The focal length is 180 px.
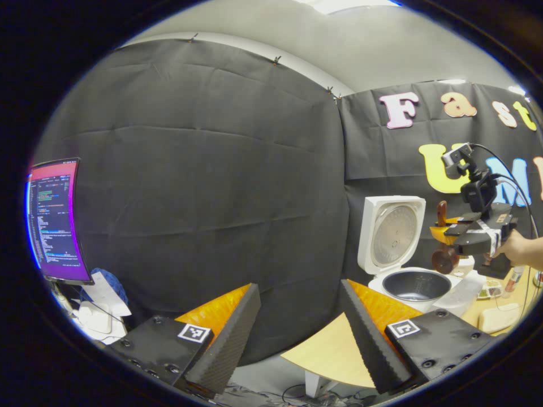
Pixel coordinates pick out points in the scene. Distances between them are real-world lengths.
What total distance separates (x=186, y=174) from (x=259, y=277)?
1.960ft

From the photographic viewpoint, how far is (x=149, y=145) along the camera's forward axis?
48.8cm

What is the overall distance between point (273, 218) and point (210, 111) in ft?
2.020

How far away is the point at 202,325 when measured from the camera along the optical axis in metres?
0.077

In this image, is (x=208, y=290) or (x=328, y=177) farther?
(x=328, y=177)

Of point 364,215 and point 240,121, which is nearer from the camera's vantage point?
point 364,215

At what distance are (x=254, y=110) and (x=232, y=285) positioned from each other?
90.7cm

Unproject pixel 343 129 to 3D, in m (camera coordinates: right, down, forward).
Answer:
(0.555, -0.681, 1.246)

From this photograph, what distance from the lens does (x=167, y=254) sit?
1.775 feet

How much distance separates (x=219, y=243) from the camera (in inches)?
26.46

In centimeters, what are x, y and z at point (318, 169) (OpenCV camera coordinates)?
(28.1, -23.5, 105.8)

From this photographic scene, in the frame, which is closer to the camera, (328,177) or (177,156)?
(177,156)

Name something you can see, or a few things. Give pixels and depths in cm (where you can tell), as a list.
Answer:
- wooden table (330, 350)
- pale block (497, 317)
- dark inner pot (415, 284): 42.6 cm
- wooden spoon (445, 260)
- white rice cooker (387, 282): 42.1 cm
- small bottle (515, 280)

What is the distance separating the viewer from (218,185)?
2.190 ft

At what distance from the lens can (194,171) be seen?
606mm

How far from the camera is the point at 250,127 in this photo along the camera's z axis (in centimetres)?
75.6

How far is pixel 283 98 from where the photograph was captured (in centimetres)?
89.9

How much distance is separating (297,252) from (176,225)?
633 mm
